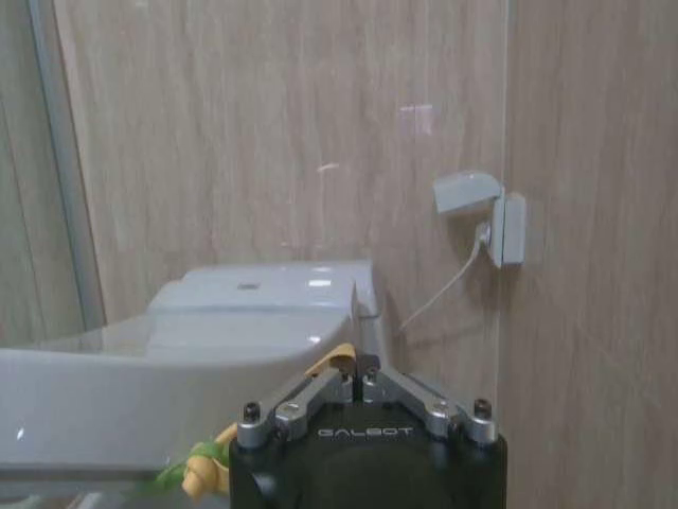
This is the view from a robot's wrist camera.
Operator: Please report the distance between the lens and the spot at (139, 187). (in inches) Return JSON.
Robot: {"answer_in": 35.5}
Operator: Estimate, in the real 3D scene, the distance from the spot at (661, 180) to the spot at (69, 167). (in inches) Return JSON.
Robot: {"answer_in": 46.8}
Operator: Between the spot at (139, 187) and the spot at (168, 226), how far is it (inches)? Return JSON.
Robot: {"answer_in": 4.3}
Operator: which of the spot at (661, 180) and the spot at (175, 153) does the camera see from farther away
Return JSON.
Robot: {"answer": "spot at (175, 153)"}
Operator: Between the spot at (175, 153) and the spot at (145, 86), how far is it (inches)? Return JSON.
Robot: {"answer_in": 5.5}
